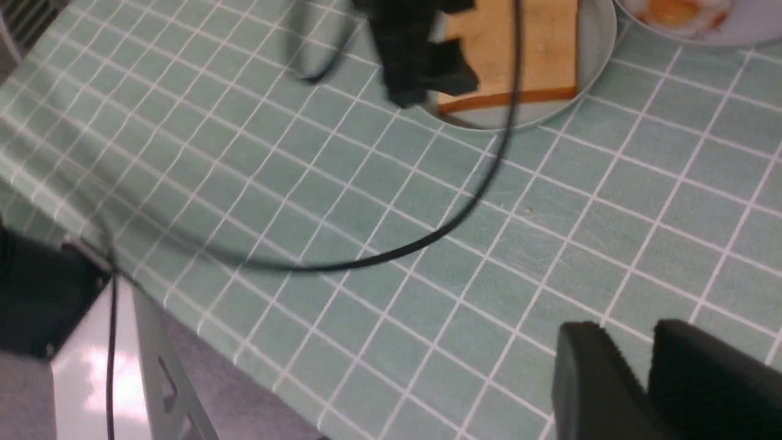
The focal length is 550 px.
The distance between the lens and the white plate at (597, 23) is 48.5 cm.
